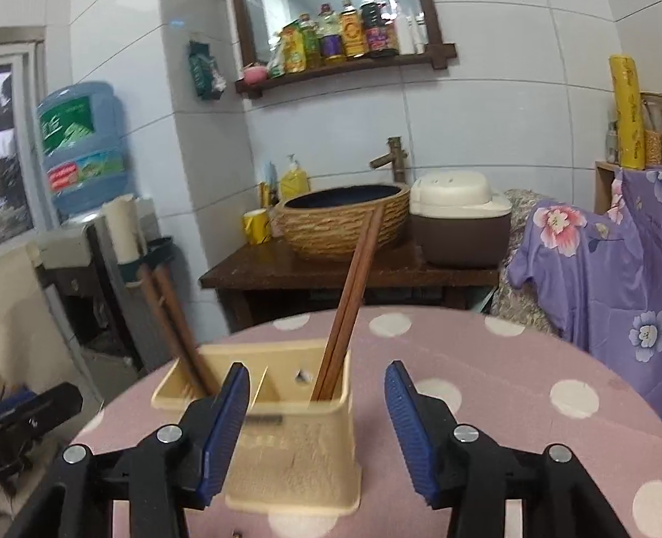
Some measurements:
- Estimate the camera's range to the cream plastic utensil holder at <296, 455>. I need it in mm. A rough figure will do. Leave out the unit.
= 211
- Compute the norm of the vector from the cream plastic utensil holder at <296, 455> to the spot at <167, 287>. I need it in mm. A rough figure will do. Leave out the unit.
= 170
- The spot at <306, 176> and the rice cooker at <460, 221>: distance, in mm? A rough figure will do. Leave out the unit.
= 685
